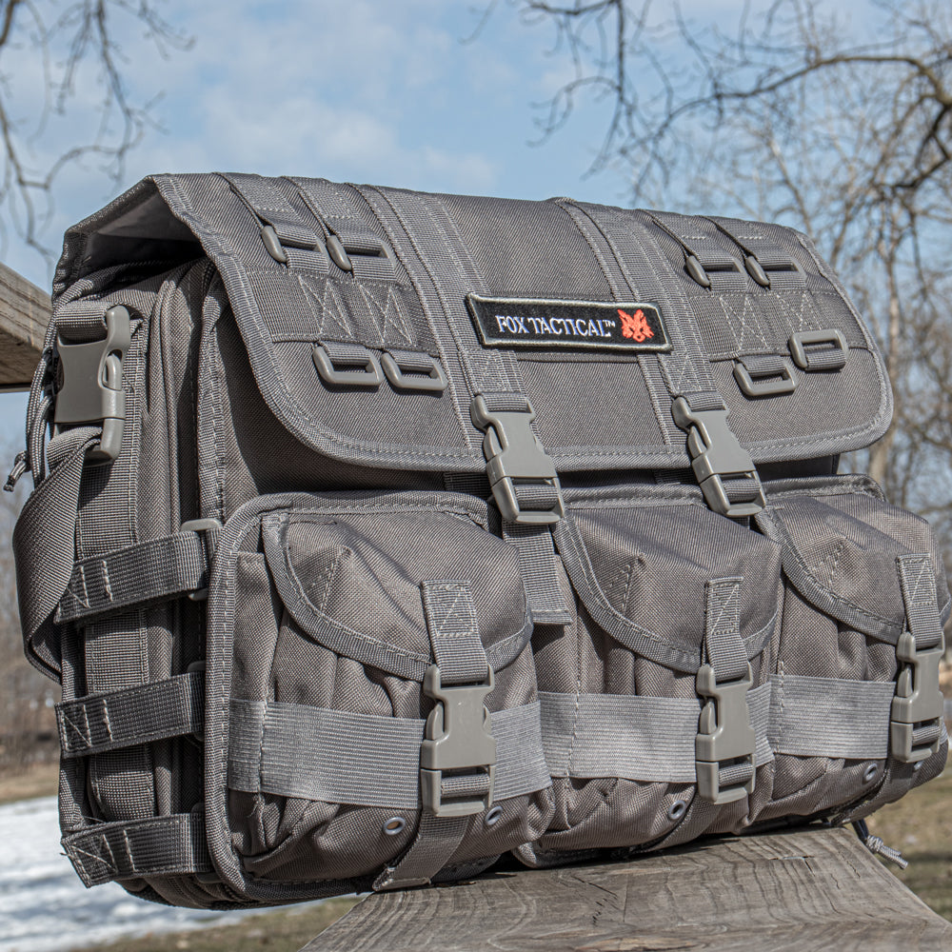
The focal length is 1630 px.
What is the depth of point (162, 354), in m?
0.726
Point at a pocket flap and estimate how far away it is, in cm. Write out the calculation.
Pixel: (386, 581)
Endpoints: (266, 556), (525, 604)
Size in pixels = √((525 - 266)² + (604 - 556)²) = 263 px
Real size ≈ 11.0 cm
Depth = focal length · real size / size in pixels = 1630 · 11.0 / 263 = 68.2 cm
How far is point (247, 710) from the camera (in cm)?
67.0
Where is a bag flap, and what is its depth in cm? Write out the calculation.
Pixel: (512, 318)
Endpoints: (67, 249), (883, 375)
Size in pixels = √((883 - 67)² + (375 - 249)²) = 826 px
Real size ≈ 40.0 cm
Depth = focal length · real size / size in pixels = 1630 · 40.0 / 826 = 78.9 cm
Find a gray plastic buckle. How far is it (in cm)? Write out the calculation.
Pixel: (456, 743)
Endpoints: (454, 815), (458, 685)
Size in pixels = √((458 - 454)² + (815 - 685)²) = 130 px
Real size ≈ 5.4 cm
Depth = focal length · real size / size in pixels = 1630 · 5.4 / 130 = 67.7 cm
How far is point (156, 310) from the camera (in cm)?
73.2
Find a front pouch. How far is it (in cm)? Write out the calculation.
Pixel: (368, 696)
Endpoints: (363, 887), (374, 496)
Size in pixels = √((374 - 363)² + (887 - 496)²) = 391 px
Real size ≈ 16.2 cm
Depth = focal length · real size / size in pixels = 1630 · 16.2 / 391 = 67.5 cm
